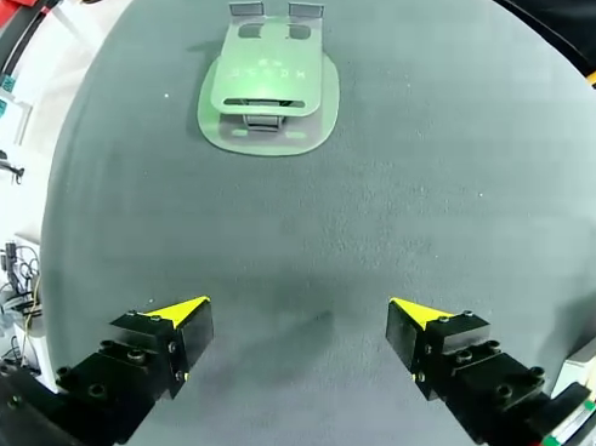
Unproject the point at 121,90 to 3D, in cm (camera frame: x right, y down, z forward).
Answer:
(-12.7, -9.3, 13.3)

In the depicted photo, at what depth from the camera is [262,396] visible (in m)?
0.127

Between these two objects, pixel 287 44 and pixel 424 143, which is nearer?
pixel 287 44

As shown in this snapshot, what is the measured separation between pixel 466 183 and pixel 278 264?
12.9 centimetres

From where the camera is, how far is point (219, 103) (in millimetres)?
116

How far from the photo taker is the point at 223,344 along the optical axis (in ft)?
0.419

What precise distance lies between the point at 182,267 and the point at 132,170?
67mm

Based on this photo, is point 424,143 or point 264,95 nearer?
point 264,95

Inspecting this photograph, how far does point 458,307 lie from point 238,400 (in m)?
0.148

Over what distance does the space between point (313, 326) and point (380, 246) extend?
0.057 metres

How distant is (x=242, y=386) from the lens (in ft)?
0.415

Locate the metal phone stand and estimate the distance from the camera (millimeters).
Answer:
(267, 89), 117 millimeters

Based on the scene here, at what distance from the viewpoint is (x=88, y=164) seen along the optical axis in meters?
0.129

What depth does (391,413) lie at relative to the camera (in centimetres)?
12.9

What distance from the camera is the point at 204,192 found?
0.434ft

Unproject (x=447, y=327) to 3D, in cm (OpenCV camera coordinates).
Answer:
(4.5, 3.3, 6.4)

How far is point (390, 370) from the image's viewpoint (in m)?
0.131
